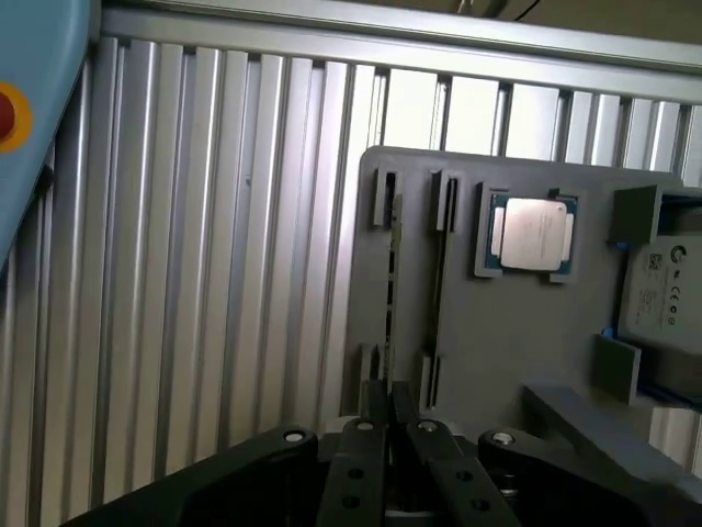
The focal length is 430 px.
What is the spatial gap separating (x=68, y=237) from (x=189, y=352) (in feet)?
0.343

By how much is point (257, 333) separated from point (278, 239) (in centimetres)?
6.1

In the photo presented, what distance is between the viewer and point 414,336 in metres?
0.274

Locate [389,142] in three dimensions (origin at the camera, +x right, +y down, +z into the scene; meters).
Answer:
(0.025, -0.080, 0.272)

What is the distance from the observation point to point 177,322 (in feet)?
0.903

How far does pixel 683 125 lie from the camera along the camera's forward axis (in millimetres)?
282

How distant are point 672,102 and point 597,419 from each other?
212 mm

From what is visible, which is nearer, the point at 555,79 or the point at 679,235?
the point at 679,235

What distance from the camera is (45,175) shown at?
261mm

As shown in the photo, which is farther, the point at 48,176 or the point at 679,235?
the point at 48,176

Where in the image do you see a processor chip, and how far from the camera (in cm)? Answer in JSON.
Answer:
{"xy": [534, 232], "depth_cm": 25.8}

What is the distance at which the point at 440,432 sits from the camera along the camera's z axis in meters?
0.107

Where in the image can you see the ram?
(392, 275)

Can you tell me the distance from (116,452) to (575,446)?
0.899 feet

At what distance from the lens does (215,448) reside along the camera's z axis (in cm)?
27.9

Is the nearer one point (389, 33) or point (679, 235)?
point (679, 235)

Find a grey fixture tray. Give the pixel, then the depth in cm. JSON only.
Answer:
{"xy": [494, 329], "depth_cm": 27.5}

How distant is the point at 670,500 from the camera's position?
0.077m

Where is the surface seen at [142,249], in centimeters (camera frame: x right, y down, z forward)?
(-13.2, -1.2, 27.3)

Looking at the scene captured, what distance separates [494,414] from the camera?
0.279 m
